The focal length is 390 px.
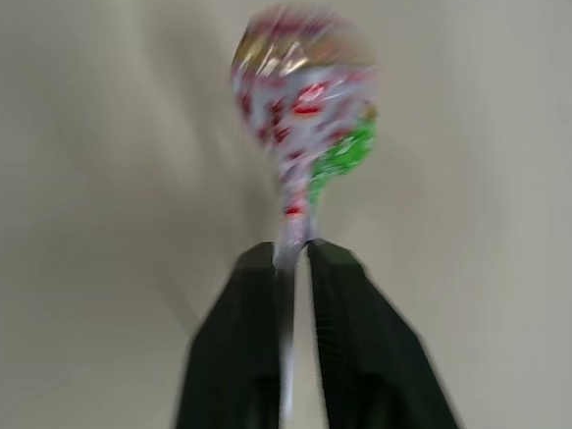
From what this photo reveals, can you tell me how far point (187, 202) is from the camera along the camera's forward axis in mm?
113

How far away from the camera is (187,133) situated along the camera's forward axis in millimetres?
118

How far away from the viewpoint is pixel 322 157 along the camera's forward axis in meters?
0.096

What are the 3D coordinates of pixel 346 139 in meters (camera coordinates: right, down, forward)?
(0.015, -0.018, 0.096)

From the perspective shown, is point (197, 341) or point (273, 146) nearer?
point (197, 341)

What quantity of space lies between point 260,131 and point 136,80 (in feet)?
0.166

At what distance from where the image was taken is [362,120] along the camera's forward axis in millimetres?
96

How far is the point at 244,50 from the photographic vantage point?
3.49 inches

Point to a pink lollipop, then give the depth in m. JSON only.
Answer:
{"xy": [298, 95], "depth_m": 0.087}

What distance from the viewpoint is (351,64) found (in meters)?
0.089

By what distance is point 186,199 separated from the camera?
11.3 cm

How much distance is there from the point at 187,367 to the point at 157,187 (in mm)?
62

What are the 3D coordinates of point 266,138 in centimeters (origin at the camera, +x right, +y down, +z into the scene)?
(-0.5, -1.8, 9.3)

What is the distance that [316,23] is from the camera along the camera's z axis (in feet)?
0.291

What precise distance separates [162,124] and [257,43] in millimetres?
44

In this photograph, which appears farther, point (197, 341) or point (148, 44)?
point (148, 44)
